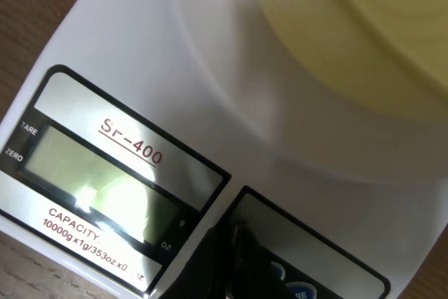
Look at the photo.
The estimated length of the display at pixel x=106, y=192 is 5.1 cm.
The distance between the lens and the white scale at pixel x=169, y=112 is 8.8 cm.
